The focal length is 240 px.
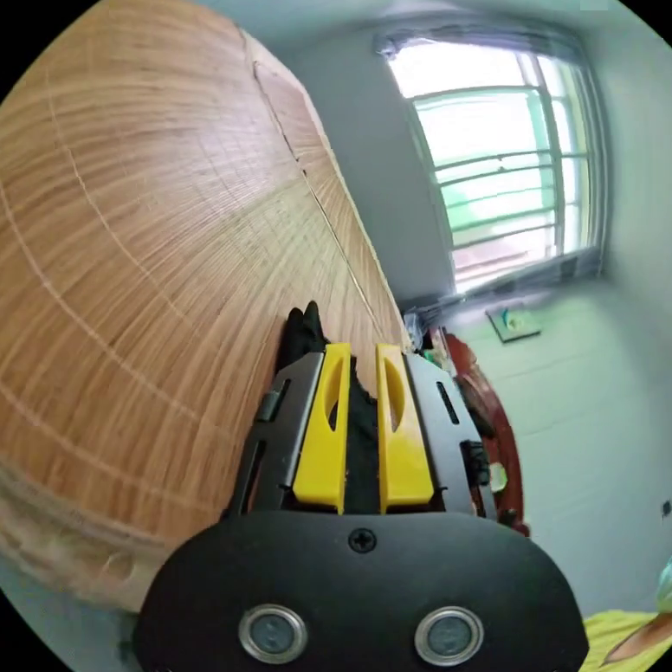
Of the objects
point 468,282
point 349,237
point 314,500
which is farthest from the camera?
point 468,282

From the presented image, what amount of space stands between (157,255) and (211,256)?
2.95 inches

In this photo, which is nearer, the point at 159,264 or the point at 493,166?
the point at 159,264

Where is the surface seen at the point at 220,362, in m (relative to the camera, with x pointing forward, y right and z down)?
(0.231, -0.116, 0.025)

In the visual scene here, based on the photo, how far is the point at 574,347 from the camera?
1644 mm

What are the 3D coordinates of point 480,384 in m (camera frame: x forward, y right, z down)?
(1.910, 1.277, 0.418)

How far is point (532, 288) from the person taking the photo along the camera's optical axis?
2286 millimetres

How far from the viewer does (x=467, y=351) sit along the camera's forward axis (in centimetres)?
221.6

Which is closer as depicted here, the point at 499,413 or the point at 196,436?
the point at 196,436

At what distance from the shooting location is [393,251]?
2334 mm

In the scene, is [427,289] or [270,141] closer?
[270,141]

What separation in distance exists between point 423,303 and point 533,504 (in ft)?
7.440

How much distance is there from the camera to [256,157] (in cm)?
39.9

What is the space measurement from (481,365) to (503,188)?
1.856 metres

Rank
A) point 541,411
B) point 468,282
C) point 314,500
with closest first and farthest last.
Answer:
point 314,500 → point 541,411 → point 468,282

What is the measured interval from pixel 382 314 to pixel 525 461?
156.7 cm

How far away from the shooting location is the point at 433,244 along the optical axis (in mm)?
2257

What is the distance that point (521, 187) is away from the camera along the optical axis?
5.919ft

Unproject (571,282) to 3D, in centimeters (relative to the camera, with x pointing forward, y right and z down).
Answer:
(209.6, 286.2, -72.1)

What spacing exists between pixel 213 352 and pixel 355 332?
50.2 centimetres

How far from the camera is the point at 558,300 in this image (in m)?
2.073

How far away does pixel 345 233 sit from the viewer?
0.935 metres
